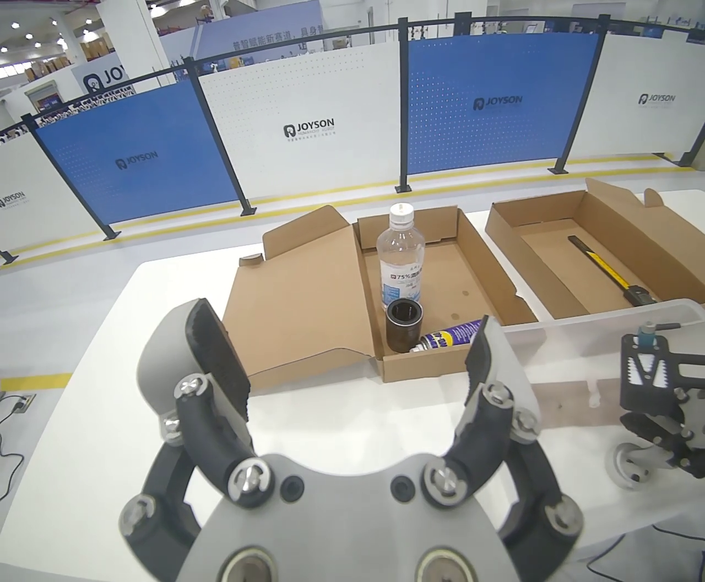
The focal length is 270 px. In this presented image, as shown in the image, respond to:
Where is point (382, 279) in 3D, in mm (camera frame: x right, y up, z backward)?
(53, 33, -393)

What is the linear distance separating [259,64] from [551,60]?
2102mm

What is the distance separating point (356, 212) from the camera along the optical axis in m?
2.200

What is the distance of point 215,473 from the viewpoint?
6.5 cm

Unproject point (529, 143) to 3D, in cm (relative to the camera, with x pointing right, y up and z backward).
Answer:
(157.6, 138.0, -218.1)

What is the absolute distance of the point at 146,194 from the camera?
234.8cm

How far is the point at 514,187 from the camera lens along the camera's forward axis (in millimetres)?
2202

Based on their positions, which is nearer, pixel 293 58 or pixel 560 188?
pixel 293 58

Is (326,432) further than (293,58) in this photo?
No

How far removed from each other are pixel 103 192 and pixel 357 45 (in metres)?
2.509

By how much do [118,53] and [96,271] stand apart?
190.3cm

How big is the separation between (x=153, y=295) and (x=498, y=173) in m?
2.776

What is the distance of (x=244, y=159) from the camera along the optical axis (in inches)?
86.26

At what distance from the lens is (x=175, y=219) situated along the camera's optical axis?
2.533m

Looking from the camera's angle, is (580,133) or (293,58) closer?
(293,58)

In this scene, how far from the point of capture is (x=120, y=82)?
5.763ft

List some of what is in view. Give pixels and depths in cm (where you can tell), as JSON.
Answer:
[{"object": "black cylinder", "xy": [403, 325], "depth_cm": 34.7}, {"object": "clear bottle", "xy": [401, 258]}, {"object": "small spray can", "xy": [446, 338], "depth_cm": 35.5}]

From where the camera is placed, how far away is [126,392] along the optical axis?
410mm
